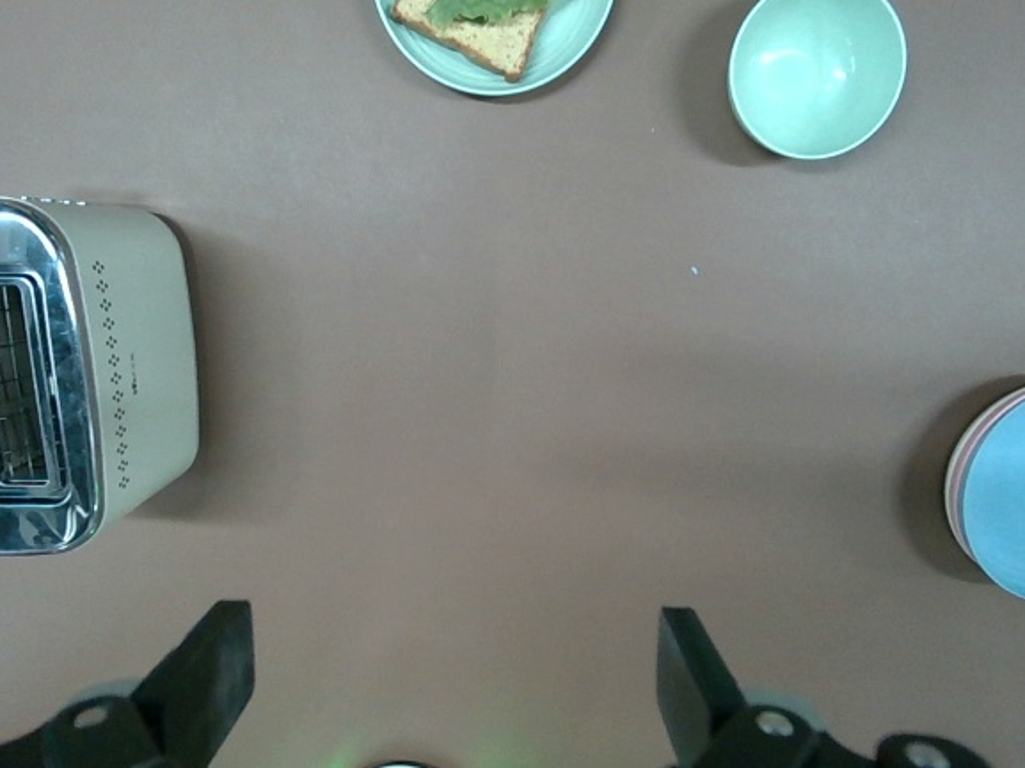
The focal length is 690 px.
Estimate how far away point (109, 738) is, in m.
0.102
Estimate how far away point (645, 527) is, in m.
0.657
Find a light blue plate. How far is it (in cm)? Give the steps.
Pixel: (1013, 482)
Opposite edges: (1012, 409), (1012, 591)
Span in the image = 591 - 409 = 182 px
True span ≈ 16.5 cm
Distance from the camera = focal length × true span / span in the image = 690 × 16.5 / 182 = 62.6 cm
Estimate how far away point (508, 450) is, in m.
0.645
